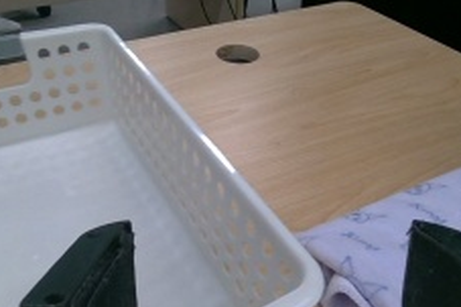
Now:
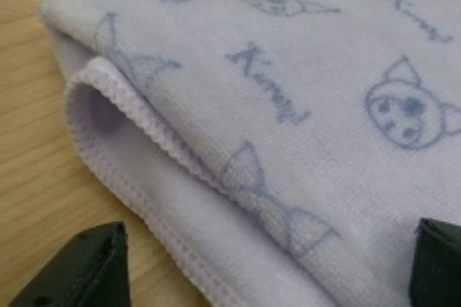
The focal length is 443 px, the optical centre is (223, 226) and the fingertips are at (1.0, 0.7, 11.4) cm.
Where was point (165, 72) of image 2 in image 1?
[381, 291]
